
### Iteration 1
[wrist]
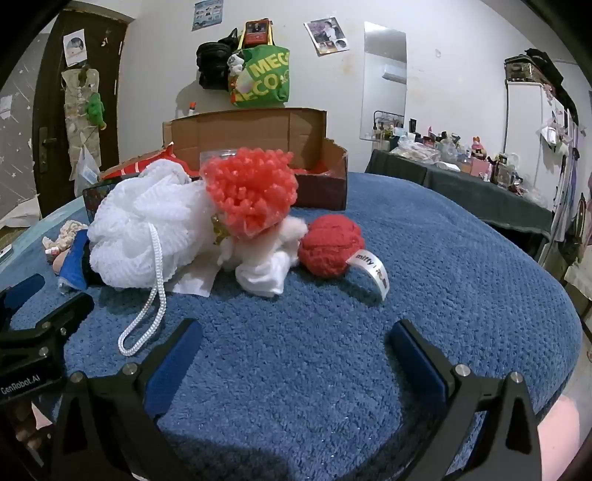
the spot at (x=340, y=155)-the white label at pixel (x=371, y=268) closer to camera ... The white label at pixel (x=371, y=268).
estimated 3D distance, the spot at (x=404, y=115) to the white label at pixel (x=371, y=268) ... 148.6 cm.
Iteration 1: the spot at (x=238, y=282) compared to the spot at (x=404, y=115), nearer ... The spot at (x=238, y=282).

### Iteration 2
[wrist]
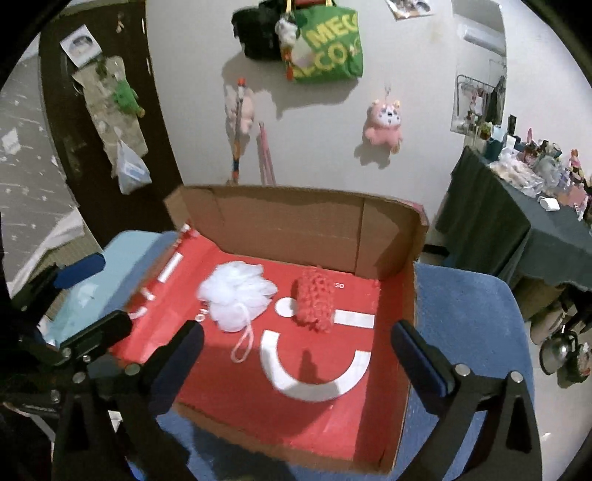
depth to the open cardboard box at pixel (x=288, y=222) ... 30.3 cm.
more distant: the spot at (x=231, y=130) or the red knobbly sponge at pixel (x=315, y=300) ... The spot at (x=231, y=130).

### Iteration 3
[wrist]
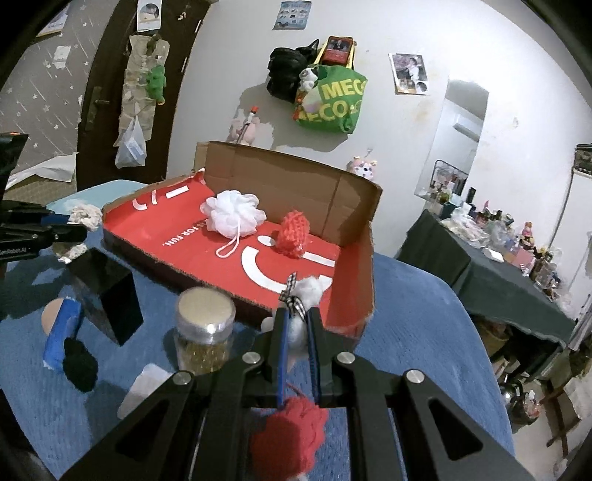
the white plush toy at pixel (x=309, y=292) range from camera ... 12.2 cm.

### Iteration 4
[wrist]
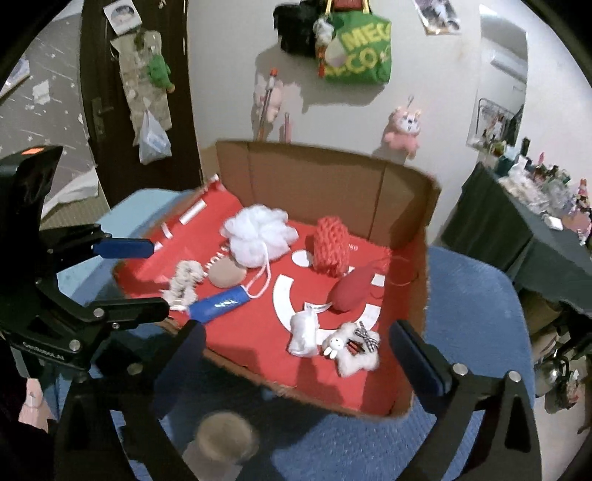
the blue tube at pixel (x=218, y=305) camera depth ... 24.6 cm.
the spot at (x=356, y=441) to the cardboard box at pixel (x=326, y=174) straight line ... 32.7 cm.
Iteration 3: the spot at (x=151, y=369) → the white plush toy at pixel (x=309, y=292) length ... 14.8 cm.
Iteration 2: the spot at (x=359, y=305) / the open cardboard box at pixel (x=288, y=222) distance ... 14.9 cm.
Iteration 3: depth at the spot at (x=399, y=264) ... 44.2 cm.
